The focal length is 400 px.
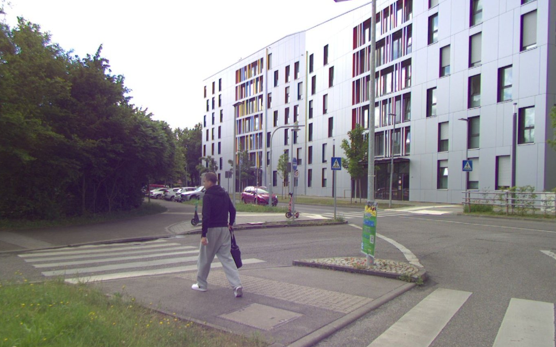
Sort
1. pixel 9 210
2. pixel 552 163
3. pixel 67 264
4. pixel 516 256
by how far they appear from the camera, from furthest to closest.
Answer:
pixel 552 163 → pixel 9 210 → pixel 516 256 → pixel 67 264

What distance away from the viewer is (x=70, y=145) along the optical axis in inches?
599

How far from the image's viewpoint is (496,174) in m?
28.8

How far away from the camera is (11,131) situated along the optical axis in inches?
484

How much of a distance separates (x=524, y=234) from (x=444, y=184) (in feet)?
64.3

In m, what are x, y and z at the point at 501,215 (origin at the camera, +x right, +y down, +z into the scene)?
(10.71, 2.02, 20.87)

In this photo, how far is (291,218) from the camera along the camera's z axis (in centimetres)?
1935

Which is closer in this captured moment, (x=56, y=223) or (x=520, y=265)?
(x=520, y=265)

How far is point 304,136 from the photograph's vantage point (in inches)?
2103

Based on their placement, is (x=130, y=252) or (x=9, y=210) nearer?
(x=130, y=252)

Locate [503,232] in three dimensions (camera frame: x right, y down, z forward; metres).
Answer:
(7.55, 1.95, 14.63)

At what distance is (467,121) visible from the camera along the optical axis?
30966 millimetres

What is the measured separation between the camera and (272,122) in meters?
59.7

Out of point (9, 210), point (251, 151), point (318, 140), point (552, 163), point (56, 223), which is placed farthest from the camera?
point (251, 151)

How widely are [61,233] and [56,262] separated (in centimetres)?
585

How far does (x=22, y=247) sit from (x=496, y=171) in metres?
28.4

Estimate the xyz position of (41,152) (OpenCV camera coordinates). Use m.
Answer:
(-10.04, -0.87, 16.11)

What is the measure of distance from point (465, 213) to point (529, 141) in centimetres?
813

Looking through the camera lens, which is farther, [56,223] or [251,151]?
[251,151]

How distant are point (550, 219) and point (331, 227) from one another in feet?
32.4

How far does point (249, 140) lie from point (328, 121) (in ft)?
64.7

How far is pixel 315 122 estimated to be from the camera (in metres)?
50.9

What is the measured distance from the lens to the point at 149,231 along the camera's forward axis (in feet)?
47.9
